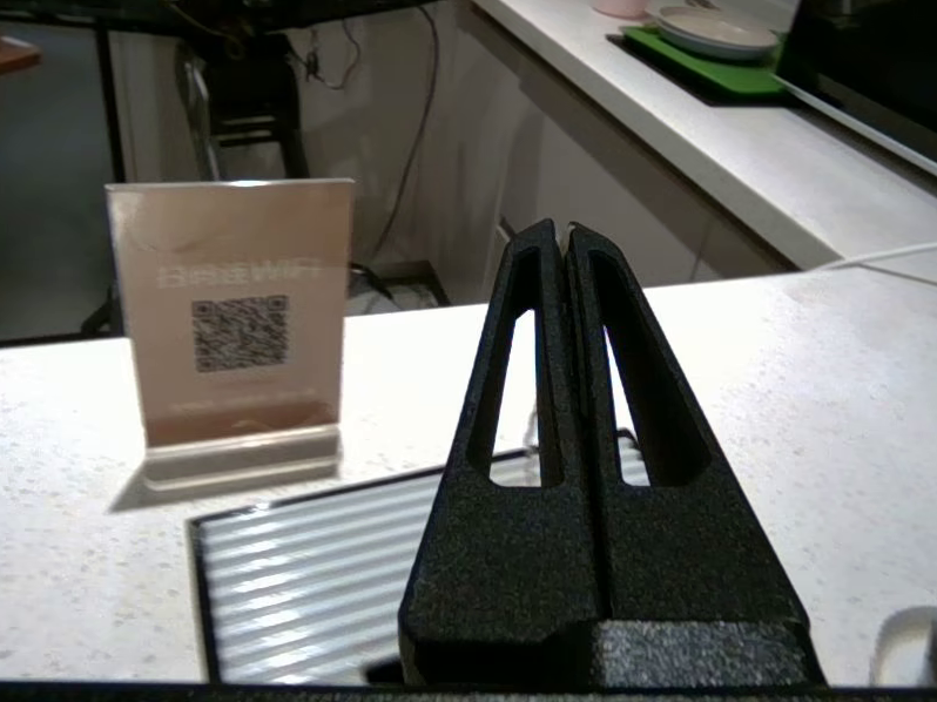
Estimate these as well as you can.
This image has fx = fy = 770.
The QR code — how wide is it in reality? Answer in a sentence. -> The QR code is roughly 4.3cm across.
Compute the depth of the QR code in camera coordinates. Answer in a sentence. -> Along the camera's viewing axis, the QR code is 37.5cm out.
